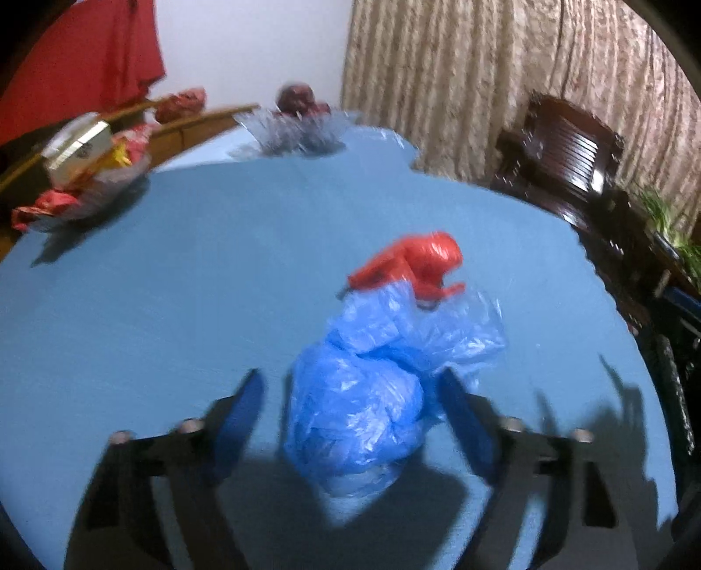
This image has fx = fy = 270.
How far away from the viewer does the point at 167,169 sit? 40 cm.
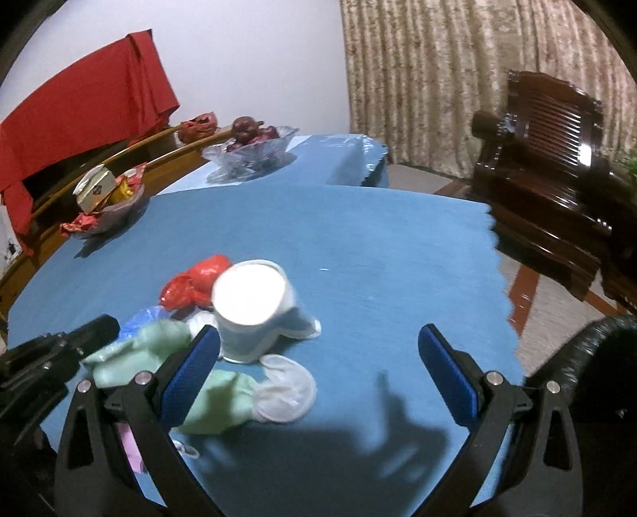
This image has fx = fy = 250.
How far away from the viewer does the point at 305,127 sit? 195 cm.
